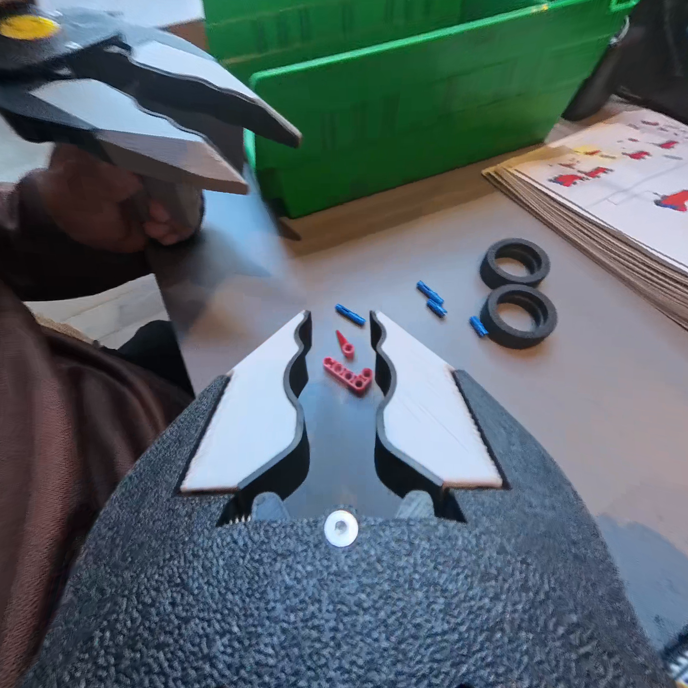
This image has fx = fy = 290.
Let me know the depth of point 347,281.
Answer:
21.8 cm
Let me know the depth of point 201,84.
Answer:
14.4 cm
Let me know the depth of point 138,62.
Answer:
14.6 cm
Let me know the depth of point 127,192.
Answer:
17.6 cm
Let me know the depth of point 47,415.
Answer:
15.7 cm
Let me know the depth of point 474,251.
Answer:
22.5 cm
